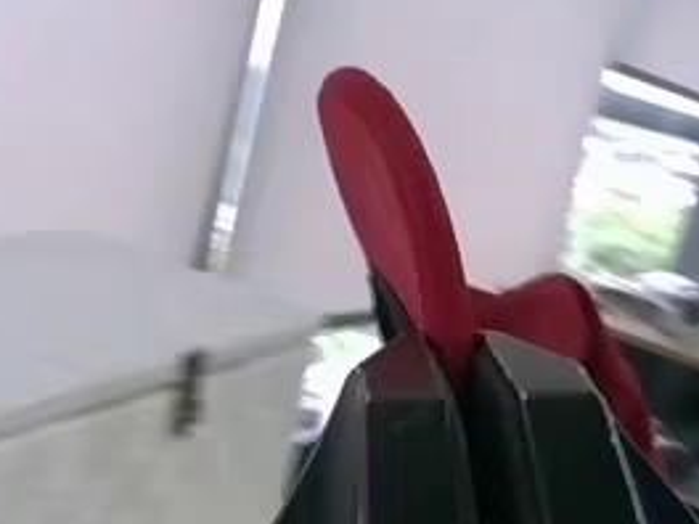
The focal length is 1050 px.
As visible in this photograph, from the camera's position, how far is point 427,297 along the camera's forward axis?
91 mm

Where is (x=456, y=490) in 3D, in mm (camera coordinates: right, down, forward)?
(7, 15, 68)

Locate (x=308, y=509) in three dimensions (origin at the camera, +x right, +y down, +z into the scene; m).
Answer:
(-0.003, 0.017, 0.071)

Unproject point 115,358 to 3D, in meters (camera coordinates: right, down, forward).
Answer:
(-0.107, 0.045, 0.477)

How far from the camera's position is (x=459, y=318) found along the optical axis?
9.1cm

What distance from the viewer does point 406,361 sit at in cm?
8.5

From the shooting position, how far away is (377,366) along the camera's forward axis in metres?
0.084

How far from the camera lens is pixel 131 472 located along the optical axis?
490 millimetres

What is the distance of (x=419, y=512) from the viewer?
67 mm

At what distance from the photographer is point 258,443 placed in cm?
58.5

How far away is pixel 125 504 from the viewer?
0.493m

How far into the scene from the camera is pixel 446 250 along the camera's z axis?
0.304 feet
